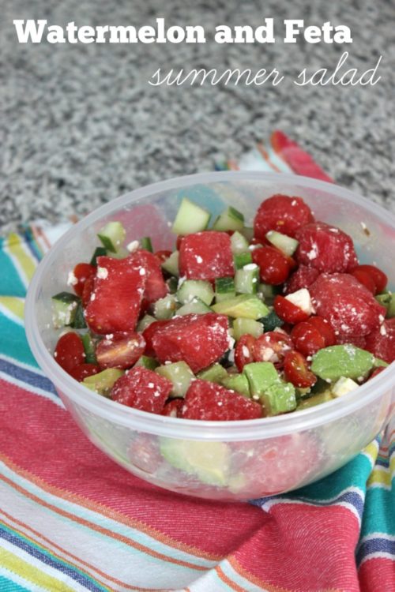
length of the watermelon chunk seen at x=217, y=403 ... 4cm
the green avocado-like cube seen at x=261, y=376 width across ... 2cm
the cherry tomato half seen at x=120, y=350 span across ... 2cm
